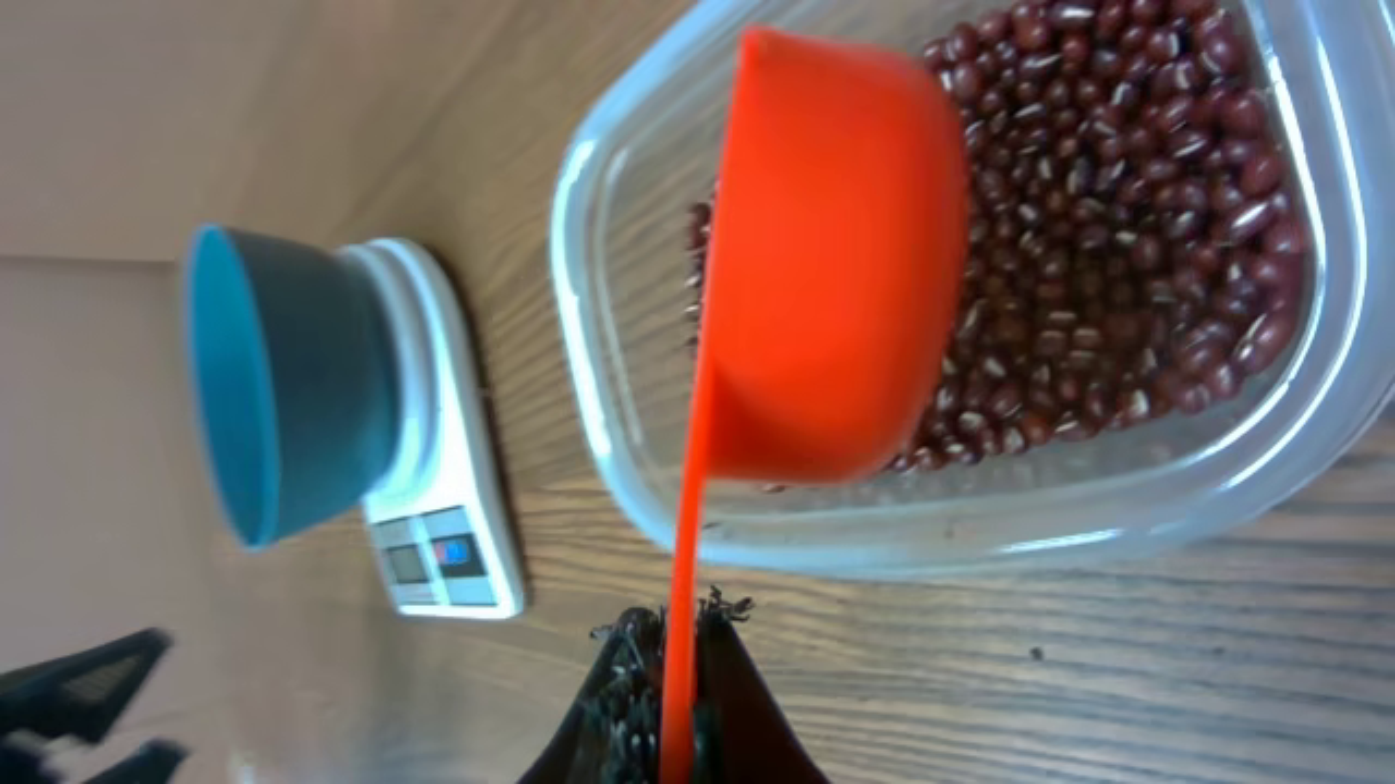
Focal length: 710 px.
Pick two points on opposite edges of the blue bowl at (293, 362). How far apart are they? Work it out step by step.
Actual size ≈ 13.8 cm
Edge pixels: (272, 238), (319, 521)
Apparent size = √((319 - 272)² + (521 - 238)²) = 287 px
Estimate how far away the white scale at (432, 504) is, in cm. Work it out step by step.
Actual size ≈ 21.1 cm
Edge pixels: (377, 239), (458, 616)
Apparent size = √((458 - 377)² + (616 - 239)²) = 386 px
Distance = focal length · actual size / apparent size = 710 · 21.1 / 386 = 38.8 cm
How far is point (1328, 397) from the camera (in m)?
0.083
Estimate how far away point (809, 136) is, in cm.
9.4
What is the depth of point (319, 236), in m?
0.539
